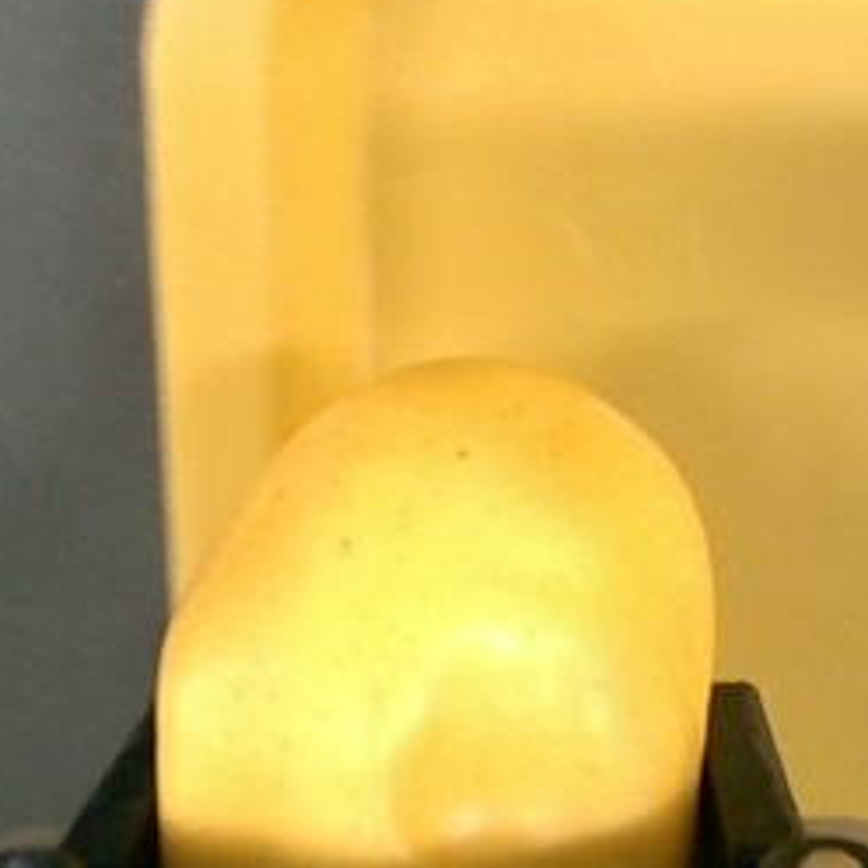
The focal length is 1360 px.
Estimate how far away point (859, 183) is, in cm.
19.7
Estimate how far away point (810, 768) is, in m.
0.22
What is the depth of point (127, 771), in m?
0.14
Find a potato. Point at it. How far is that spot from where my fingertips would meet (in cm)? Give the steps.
Where the fingertips would meet: pixel (461, 811), depth: about 16.4 cm
Potato: pixel (442, 757), depth: about 12.0 cm
Forward = object depth - fingertip depth = 12.0 - 16.4 = -4.4 cm
Right of the fingertips: about 0.1 cm
Down from the fingertips: about -2.1 cm
Distance = sqrt(forward^2 + right^2 + down^2) = sqrt((-4.4)^2 + 0.1^2 + (-2.1)^2) = 4.9 cm
